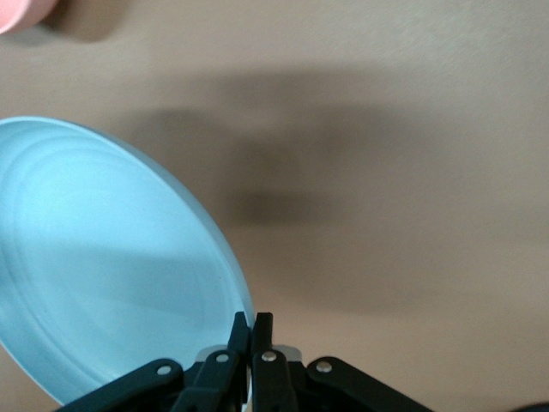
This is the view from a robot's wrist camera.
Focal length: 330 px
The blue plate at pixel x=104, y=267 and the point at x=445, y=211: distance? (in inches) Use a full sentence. Taking depth into account, the blue plate at pixel x=104, y=267 and the point at x=445, y=211 are 10.5 inches apart.
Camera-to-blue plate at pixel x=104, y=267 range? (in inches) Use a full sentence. The blue plate at pixel x=104, y=267 sits 7.3 inches from the camera.
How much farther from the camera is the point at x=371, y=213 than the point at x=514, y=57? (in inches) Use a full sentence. Relative to the camera, the point at x=371, y=213 is deeper than the point at x=514, y=57 by 2.7 inches.
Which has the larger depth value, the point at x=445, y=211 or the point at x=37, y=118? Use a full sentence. Out of the point at x=445, y=211 and the point at x=37, y=118, the one further from the camera is the point at x=445, y=211.
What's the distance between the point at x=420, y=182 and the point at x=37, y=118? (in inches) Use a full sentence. Measured point to point, the point at x=420, y=182 and the point at x=37, y=118 are 10.5 inches apart.
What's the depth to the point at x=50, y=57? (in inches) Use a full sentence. Seen from the camera, the point at x=50, y=57 lies at a depth of 12.1 inches.
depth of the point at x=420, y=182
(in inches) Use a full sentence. The image puts the point at x=420, y=182 at a depth of 11.1 inches.
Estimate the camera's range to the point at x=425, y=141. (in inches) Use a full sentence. The range from the camera to the point at x=425, y=141 is 10.5 inches.
